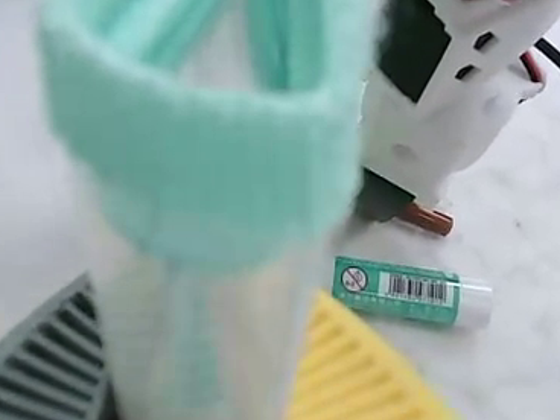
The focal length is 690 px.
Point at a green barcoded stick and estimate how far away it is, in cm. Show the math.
Location: (414, 294)
Edges: (331, 279), (490, 308)
Size in pixels = sqrt((490 - 331)^2 + (308 - 279)^2) = 162 px
True size: about 6.3 cm
Depth = focal length * true size / size in pixels = 690 * 6.3 / 162 = 26.8 cm
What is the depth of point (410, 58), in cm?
22.8
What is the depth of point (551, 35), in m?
0.392
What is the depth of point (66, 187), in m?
0.312
